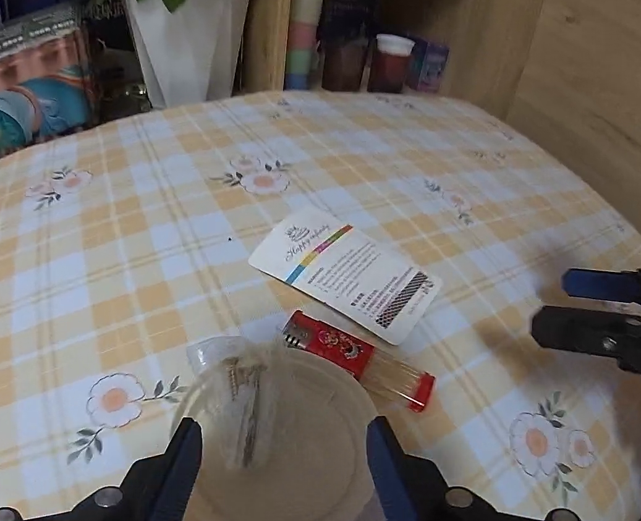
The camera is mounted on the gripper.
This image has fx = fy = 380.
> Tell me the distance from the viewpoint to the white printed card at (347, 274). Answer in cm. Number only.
22.4
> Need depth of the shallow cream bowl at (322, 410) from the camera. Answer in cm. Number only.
16.3
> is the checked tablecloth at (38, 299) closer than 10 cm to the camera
nope
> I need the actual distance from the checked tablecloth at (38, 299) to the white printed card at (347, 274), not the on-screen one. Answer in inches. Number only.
7.7
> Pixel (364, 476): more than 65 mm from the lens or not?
yep
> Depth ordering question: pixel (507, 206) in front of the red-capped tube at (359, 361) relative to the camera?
nope
